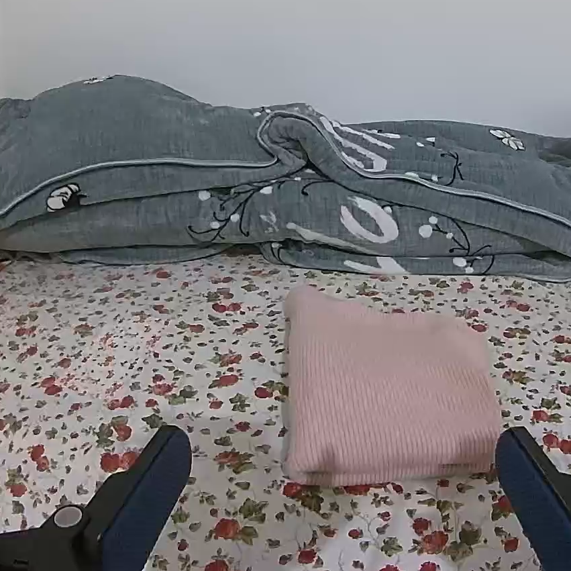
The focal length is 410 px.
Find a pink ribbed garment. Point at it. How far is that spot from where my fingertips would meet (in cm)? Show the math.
Where the fingertips would meet: at (342, 425), depth ≈ 13.1 cm
Pink ribbed garment: at (387, 389), depth ≈ 35.5 cm
Forward = object depth - fingertip depth = 35.5 - 13.1 = 22.4 cm
Right of the fingertips ≈ 3.9 cm
Down from the fingertips ≈ 2.8 cm
Distance = √(forward² + right² + down²) = √(22.4² + 3.9² + 2.8²) = 22.9 cm
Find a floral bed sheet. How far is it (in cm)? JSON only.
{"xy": [82, 389], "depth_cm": 39.4}
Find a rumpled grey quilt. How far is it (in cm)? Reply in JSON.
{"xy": [283, 186], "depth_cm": 62.1}
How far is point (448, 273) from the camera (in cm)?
66.8
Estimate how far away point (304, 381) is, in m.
0.37
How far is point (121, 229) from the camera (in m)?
0.59
